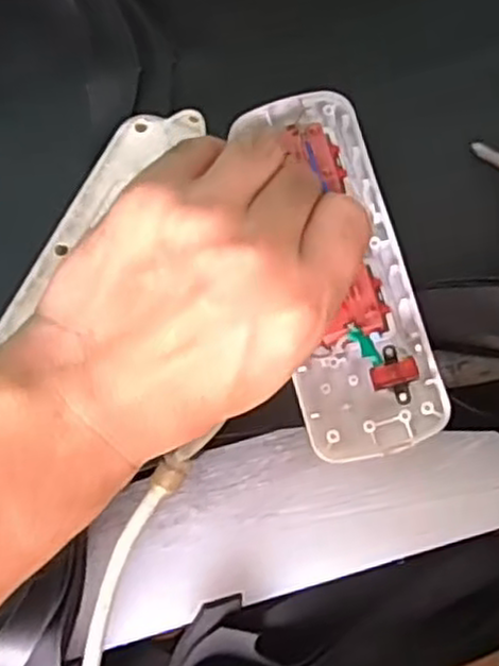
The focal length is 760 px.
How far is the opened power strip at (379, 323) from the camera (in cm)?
32.3
